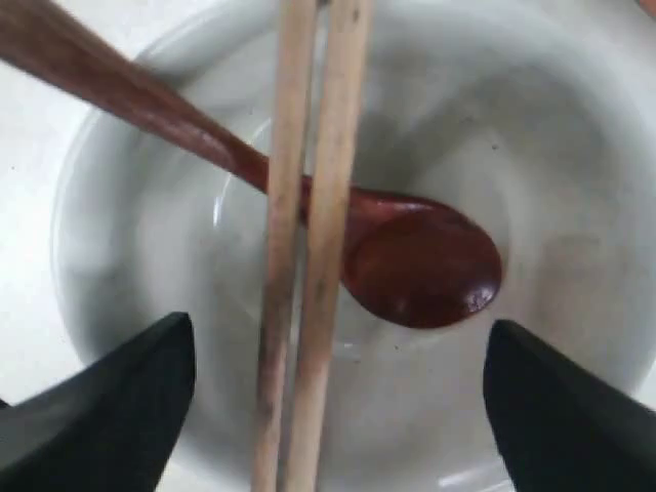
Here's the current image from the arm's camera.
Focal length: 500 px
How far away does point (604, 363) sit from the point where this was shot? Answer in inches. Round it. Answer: around 5 in
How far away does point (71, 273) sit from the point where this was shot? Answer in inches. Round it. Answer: around 4 in
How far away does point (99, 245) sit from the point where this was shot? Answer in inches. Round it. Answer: around 4 in
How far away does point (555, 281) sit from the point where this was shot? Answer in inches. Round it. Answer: around 5 in
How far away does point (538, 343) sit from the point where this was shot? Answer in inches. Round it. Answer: around 4 in
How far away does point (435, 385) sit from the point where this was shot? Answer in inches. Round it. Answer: around 6 in
